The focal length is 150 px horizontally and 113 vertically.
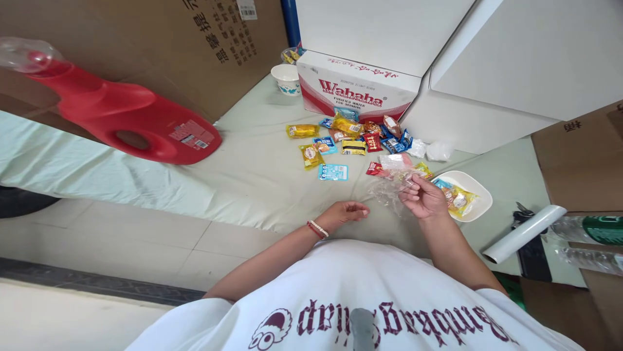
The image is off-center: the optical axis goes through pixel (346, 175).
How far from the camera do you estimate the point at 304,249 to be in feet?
1.05

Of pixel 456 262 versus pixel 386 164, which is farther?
pixel 386 164

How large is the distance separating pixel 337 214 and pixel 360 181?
16.5 centimetres

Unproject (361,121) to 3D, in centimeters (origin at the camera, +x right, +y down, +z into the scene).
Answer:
(5.2, -25.8, 55.1)

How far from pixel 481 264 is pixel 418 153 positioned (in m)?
0.40

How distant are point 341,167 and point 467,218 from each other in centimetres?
41.8

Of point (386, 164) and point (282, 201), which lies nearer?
point (282, 201)

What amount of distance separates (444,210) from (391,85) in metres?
0.42

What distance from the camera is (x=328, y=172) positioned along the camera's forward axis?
469 mm

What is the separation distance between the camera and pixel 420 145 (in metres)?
0.54

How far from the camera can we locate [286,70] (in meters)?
0.56

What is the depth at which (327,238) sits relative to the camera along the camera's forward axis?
40.7 cm

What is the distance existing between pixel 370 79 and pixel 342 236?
55.0 cm

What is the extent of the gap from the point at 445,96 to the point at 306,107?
43.9cm

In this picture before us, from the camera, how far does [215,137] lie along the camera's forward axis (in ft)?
1.45

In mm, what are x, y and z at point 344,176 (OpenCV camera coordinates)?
(-11, 2, 473)

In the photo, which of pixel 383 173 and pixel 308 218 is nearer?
pixel 308 218

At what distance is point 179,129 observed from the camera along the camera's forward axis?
0.34 meters

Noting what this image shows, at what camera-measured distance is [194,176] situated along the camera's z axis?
16.71 inches

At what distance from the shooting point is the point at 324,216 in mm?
341

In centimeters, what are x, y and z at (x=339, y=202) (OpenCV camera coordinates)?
(-2.0, 8.7, 37.2)
